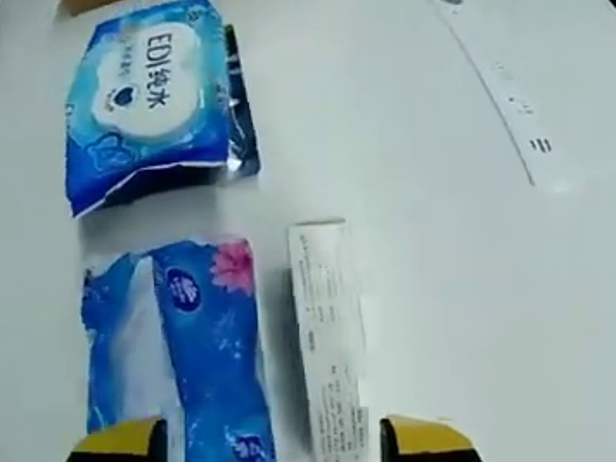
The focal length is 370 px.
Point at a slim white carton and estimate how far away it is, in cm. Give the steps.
Pixel: (329, 352)
Edges: (301, 360), (363, 352)
Span in pixels = √((363 - 301)² + (360 - 352)²) = 63 px
Real span ≈ 2.6 cm
Distance from the camera = focal length · real span / span in pixels = 370 · 2.6 / 63 = 15.3 cm
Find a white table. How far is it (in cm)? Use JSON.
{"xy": [445, 251], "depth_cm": 22.3}
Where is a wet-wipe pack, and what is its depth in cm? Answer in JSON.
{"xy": [154, 101], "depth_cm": 20.4}
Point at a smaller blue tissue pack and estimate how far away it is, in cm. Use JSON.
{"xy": [182, 364], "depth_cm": 15.2}
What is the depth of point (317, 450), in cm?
13.7
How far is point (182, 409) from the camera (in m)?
0.146
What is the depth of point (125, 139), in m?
0.198
